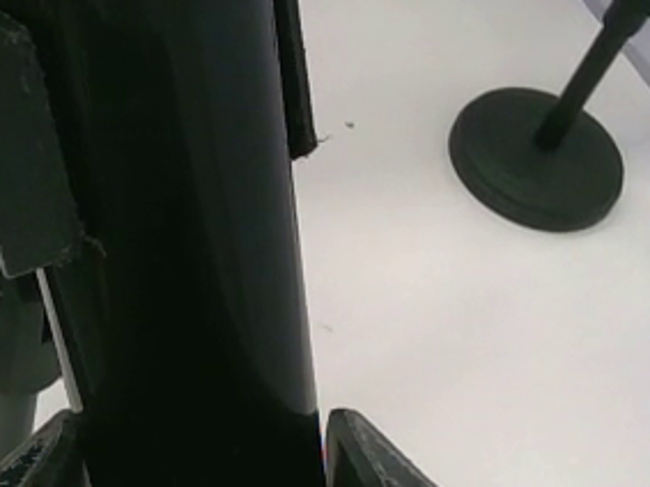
Q1. distance camera the surface at (492, 83)
Report lengths in cm. Use a full sentence.
A1. The distance between the lens and the surface at (492, 83) is 65.1 cm.

Q2. Tell me how much more distant the surface at (632, 109) is than the surface at (44, 8). Report lengths in cm. Use a full sentence.
A2. Along the viewing axis, the surface at (632, 109) lies beyond the surface at (44, 8) by 57.4 cm.

Q3. Verify: the surface at (302, 451) has smaller depth from the camera than the surface at (81, 70).
A3. No.

Q4. What depth does the camera see the surface at (203, 205) at (cm)? Use a full sentence.
A4. The distance between the lens and the surface at (203, 205) is 10.7 cm.

